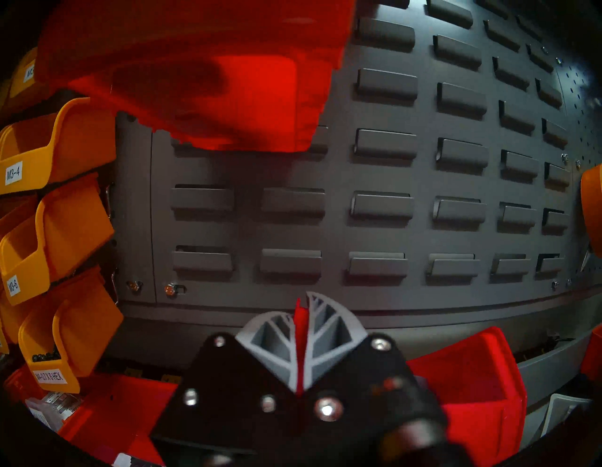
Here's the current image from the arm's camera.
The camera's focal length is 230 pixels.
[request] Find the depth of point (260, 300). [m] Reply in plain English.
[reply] About 0.193 m.
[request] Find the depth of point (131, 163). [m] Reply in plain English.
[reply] About 0.174 m.
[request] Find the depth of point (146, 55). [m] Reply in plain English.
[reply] About 0.043 m.
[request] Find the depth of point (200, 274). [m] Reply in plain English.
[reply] About 0.189 m.
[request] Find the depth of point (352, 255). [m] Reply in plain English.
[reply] About 0.191 m.
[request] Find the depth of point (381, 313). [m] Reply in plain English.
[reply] About 0.203 m.
